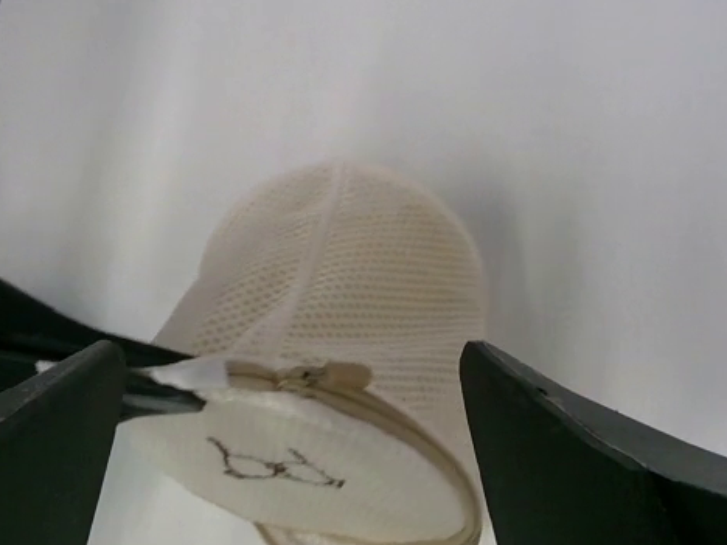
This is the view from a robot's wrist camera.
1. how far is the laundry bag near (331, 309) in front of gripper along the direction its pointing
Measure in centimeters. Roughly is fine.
Something like 7 cm.
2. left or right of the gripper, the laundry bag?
Right, judging by the image.
